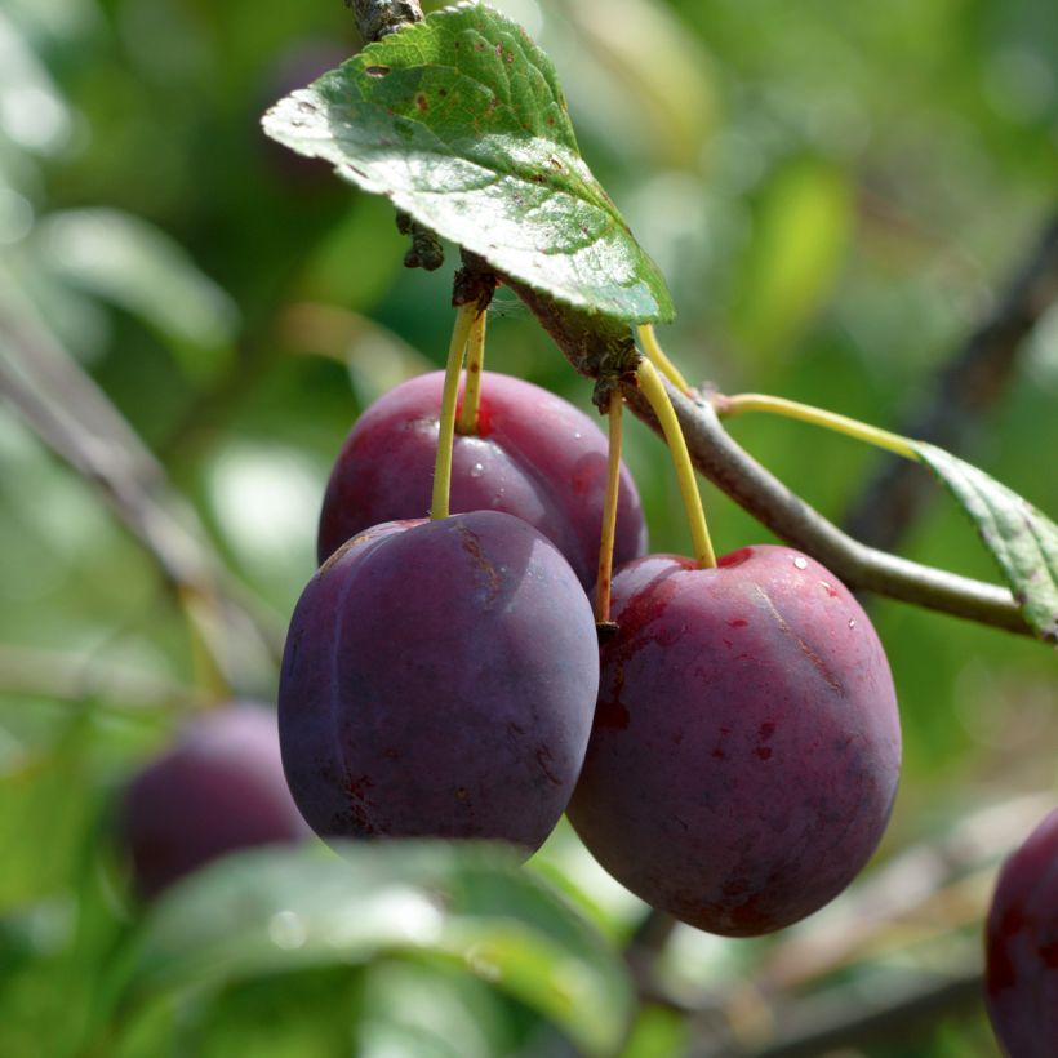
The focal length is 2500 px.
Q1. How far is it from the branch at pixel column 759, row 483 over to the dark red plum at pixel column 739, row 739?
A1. 0.034 m.

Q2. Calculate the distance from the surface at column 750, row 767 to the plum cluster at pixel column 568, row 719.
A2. 0.022 m.

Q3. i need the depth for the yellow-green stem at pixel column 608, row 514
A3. 0.271 m.

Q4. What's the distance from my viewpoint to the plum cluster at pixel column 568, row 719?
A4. 0.252 m.

